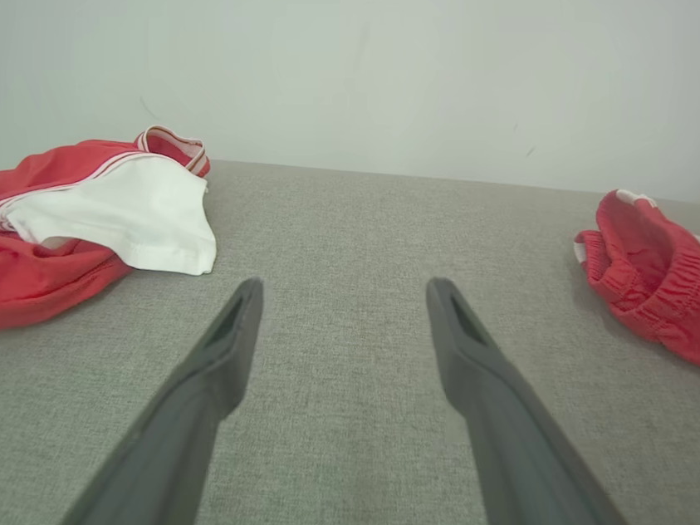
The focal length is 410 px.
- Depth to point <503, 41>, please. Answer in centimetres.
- 56.0 centimetres
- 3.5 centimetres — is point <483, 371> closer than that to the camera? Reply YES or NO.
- NO
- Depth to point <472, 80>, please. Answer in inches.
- 23.0 inches
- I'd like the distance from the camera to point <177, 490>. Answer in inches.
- 2.4 inches
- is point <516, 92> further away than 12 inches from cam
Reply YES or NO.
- YES
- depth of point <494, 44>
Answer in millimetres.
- 562 millimetres
